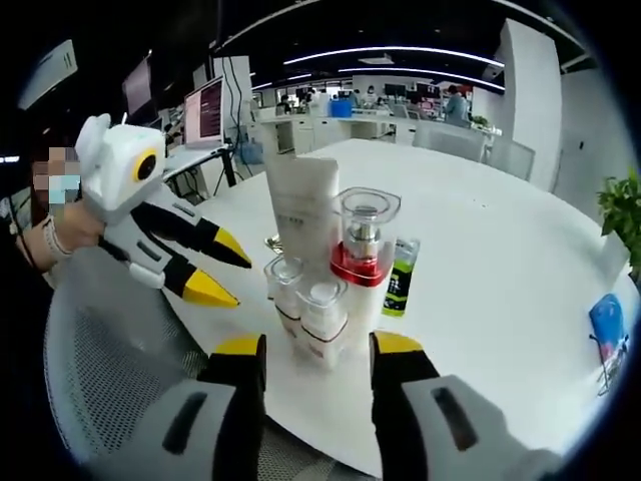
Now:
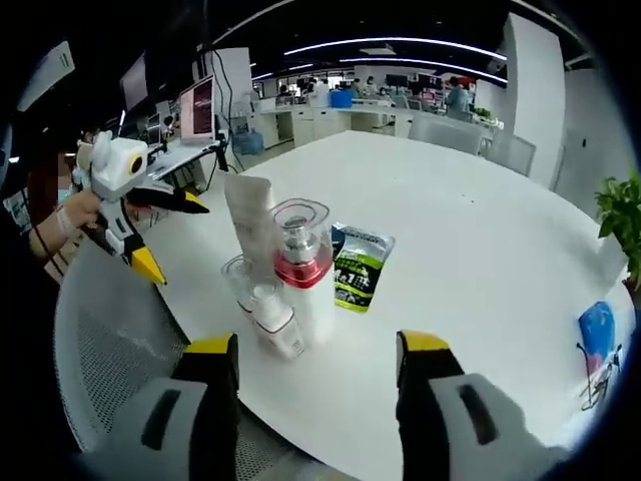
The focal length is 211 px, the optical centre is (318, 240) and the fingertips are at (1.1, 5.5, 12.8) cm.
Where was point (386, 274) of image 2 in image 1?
[416, 277]
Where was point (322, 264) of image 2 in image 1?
[386, 260]
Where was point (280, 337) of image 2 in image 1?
[333, 345]
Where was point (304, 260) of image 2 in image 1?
[371, 254]
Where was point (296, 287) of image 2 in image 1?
[361, 285]
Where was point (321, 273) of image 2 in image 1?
[385, 270]
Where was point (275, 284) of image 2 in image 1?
[338, 283]
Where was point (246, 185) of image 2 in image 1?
[303, 169]
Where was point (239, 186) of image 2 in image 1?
[293, 171]
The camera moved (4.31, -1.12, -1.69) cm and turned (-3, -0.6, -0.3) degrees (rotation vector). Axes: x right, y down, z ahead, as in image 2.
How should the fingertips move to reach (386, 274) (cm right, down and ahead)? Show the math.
Same point in image 1: (416, 277)
Lens distortion: too large to triangulate
Depth: about 29.2 cm
Right of the camera: about 9.8 cm
Down from the camera: about 4.9 cm
From the fingertips = (right, down, depth) - fingertips = (9.8, 4.9, 29.2) - (1.1, 5.5, 12.8) = (8.7, -0.6, 16.4) cm
Would the fingertips close on that exact spot? no
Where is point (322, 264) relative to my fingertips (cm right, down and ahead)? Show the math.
Same point in image 1: (386, 260)
Lens distortion: small
With the camera's turn undone = (386, 260) rotated by (3, 0.6, 0.3) degrees = (388, 249)
Disparity in x = 388 - 322 = 66 px
Pixels from centre = 388 - 318 = 70 px
Depth = (focal length * move right - pixels from centre * move ahead) / disparity = (211 * 4.31 - 70 * (-1.69)) / 66 = (909.41 - (-118.3)) / 66 = 1027.71 / 66 = 15.6 cm
Right of the camera = (x - centre x) * depth / focal length = (322 - 318) * 15.6 / 211 = 0.3 cm
Down from the camera = (y - centre y) * depth / focal length = (264 - 240) * 15.6 / 211 = 1.8 cm
From the fingertips = (right, down, depth) - fingertips = (0.3, 1.8, 15.6) - (1.1, 5.5, 12.8) = (-0.8, -3.7, 2.8) cm
Would the fingertips close on that exact spot? no
